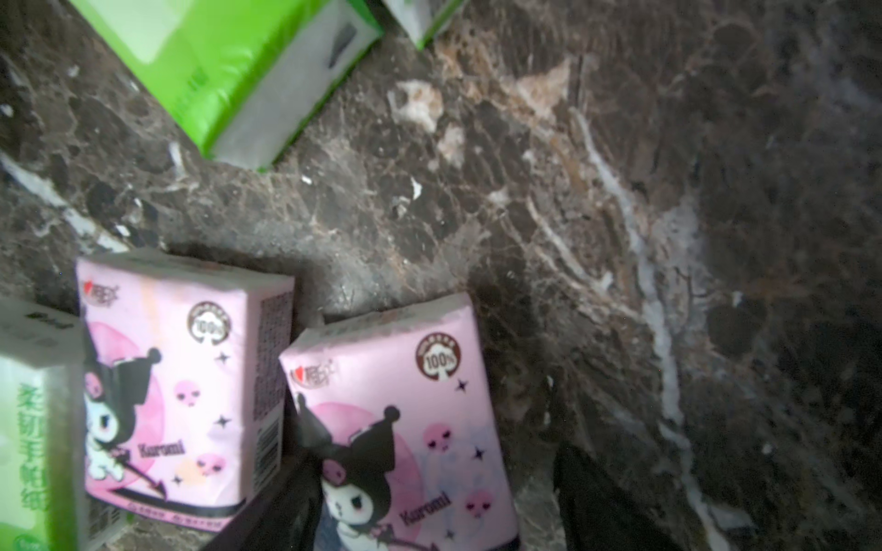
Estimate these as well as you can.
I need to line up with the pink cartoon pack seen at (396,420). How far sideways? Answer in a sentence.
With respect to the gripper tips, the lateral displacement of the pink cartoon pack seen at (396,420) is 11 millimetres left.
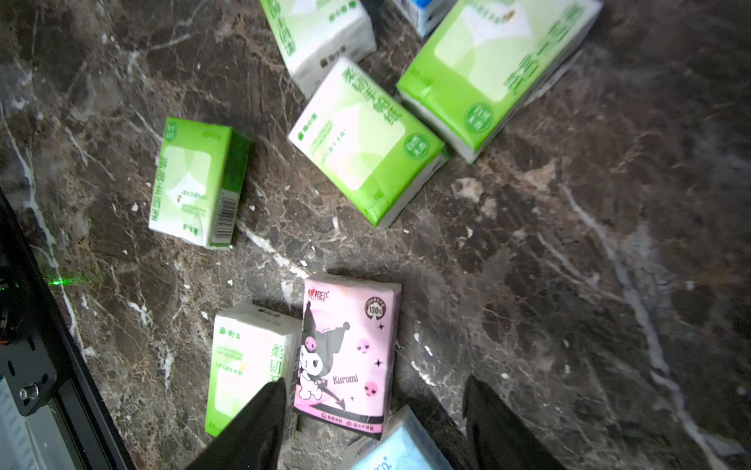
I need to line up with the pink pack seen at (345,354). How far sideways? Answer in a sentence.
With respect to the gripper tips, the lateral displacement of the pink pack seen at (345,354) is 15 millimetres left.
